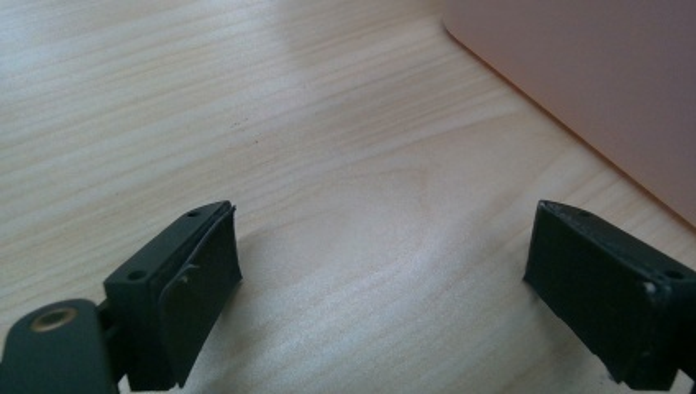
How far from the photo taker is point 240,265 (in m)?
0.102

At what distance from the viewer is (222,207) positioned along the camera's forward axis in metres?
0.084

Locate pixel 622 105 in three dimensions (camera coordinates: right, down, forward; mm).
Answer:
(79, -26, 102)

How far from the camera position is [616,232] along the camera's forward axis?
7.2 cm

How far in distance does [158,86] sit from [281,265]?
0.088 metres

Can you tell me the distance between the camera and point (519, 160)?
4.73 inches

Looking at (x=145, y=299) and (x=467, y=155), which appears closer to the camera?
(x=145, y=299)

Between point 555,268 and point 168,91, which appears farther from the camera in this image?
point 168,91

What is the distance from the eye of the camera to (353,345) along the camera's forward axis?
0.303ft

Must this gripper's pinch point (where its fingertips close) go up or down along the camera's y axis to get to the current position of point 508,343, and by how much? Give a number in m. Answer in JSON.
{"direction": "down", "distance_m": 0.031}

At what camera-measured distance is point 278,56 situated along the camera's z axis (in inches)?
5.64

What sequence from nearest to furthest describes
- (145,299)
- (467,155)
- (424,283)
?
(145,299), (424,283), (467,155)

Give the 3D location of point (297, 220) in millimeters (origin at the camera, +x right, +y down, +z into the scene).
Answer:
(-15, 7, 109)

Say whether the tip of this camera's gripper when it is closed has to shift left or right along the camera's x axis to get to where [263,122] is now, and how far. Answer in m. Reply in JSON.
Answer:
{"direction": "left", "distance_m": 0.040}

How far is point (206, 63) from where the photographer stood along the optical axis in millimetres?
141

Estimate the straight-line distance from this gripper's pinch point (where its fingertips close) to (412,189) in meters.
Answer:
0.015

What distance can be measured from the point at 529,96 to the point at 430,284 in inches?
3.27

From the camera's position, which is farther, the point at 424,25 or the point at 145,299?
the point at 424,25

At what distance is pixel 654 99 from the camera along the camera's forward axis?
0.094 metres

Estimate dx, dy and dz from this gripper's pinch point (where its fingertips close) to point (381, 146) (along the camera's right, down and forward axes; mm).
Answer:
(2, -25, 9)

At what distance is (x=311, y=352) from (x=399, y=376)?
2.3cm

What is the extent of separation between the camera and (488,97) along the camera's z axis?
5.25 inches

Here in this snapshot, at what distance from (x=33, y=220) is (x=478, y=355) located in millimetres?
135

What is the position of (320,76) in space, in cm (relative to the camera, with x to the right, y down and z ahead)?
(-1.1, -4.7, 13.8)

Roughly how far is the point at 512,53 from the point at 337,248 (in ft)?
0.303

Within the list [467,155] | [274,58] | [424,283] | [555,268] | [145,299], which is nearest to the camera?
[145,299]

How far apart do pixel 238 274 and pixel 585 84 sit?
117 mm
